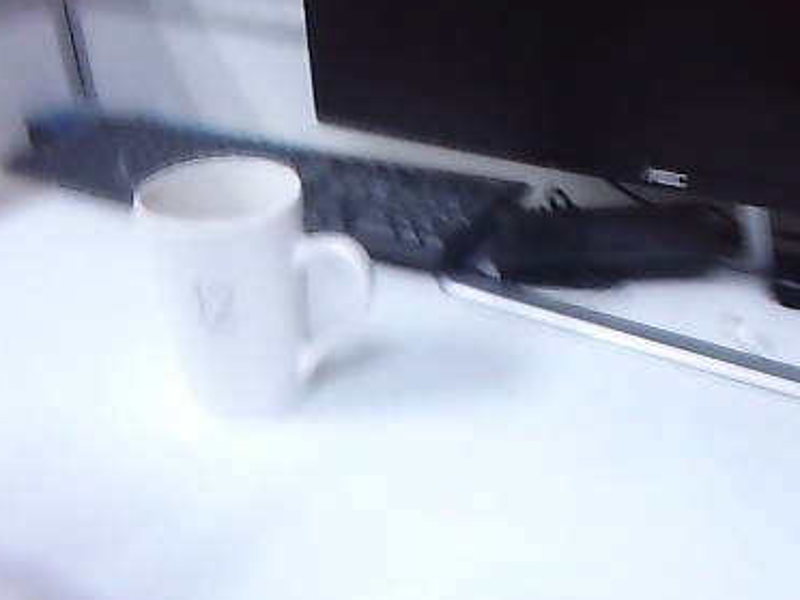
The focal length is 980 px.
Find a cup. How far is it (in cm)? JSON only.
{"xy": [207, 239], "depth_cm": 47.5}
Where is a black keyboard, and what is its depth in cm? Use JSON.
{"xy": [418, 218], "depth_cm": 71.0}
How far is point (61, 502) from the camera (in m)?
0.49
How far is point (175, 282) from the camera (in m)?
0.50
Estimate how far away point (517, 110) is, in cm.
62.4
